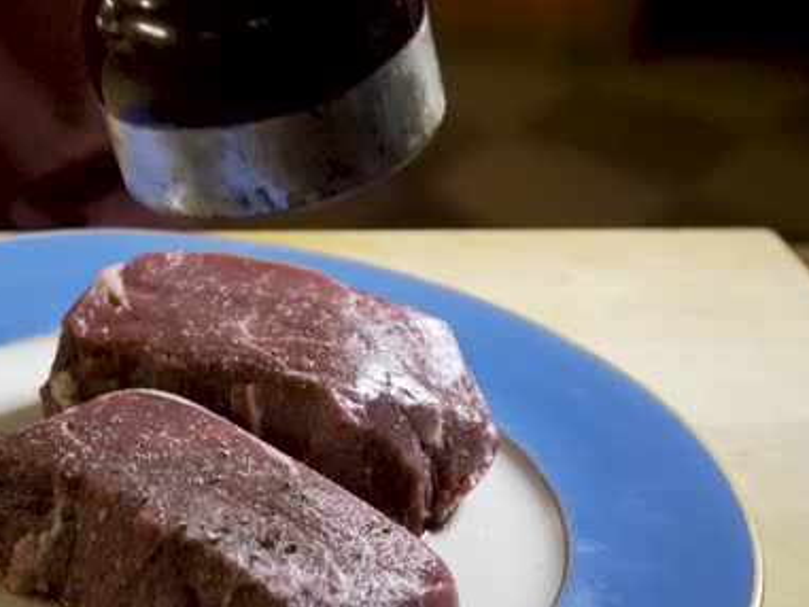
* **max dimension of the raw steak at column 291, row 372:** 4.3 inches
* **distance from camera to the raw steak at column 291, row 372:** 19.9 inches
